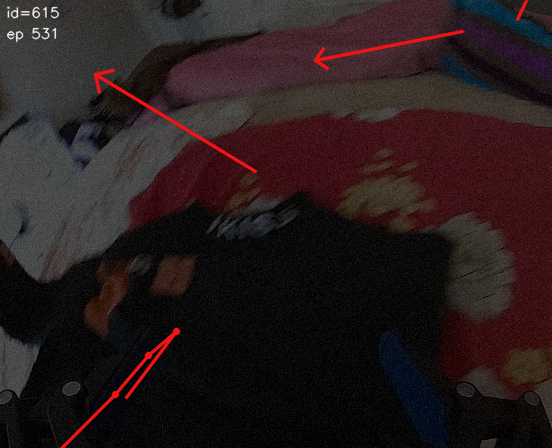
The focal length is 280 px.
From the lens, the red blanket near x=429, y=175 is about 10.8 inches away.
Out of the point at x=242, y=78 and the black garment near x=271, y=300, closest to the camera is the black garment near x=271, y=300.
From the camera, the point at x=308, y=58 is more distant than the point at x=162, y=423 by 18.4 inches.
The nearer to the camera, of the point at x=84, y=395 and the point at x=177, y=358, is the point at x=84, y=395.
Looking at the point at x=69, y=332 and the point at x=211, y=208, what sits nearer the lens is the point at x=69, y=332.
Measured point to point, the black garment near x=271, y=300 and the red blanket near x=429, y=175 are 8.7 inches apart.
